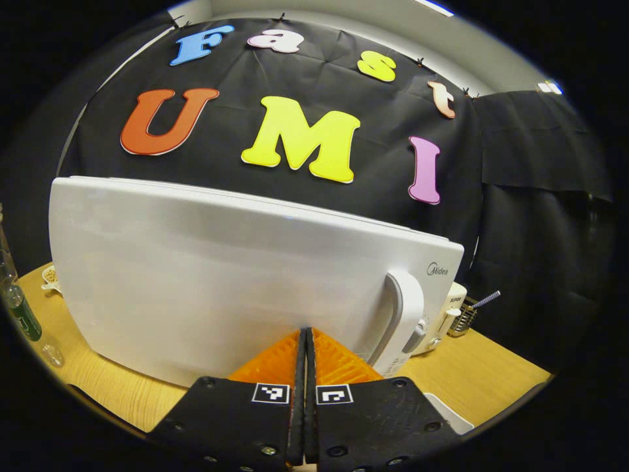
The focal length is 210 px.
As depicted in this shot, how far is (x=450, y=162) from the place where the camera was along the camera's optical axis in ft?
2.328

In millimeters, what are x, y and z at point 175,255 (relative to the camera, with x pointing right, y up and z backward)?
(-80, -13, -102)

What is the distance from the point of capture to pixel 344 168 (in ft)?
1.993

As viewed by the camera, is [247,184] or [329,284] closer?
[329,284]

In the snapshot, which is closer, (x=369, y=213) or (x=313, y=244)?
(x=313, y=244)

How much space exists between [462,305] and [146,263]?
55.1 cm

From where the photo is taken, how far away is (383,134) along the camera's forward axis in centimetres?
63.0

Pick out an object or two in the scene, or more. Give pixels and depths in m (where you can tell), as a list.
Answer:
- small wire holder (469, 313)
- green label (23, 314)
- wooden table (485, 377)
- small dish (50, 281)
- tall white handle (402, 314): 0.117 m
- white tray (448, 413)

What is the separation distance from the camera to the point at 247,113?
507 mm

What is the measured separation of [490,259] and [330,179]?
0.818m

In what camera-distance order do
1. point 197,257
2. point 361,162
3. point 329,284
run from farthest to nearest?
point 361,162 → point 329,284 → point 197,257

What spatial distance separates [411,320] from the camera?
0.121 metres

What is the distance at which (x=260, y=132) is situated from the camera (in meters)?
0.528

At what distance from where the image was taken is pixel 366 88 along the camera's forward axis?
0.595 meters

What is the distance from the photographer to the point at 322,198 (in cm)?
59.8

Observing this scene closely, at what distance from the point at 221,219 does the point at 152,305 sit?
8.7 centimetres

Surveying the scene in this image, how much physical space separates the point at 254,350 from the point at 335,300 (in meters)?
0.074

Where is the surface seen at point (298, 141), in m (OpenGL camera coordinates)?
(-0.047, 0.316, -0.562)
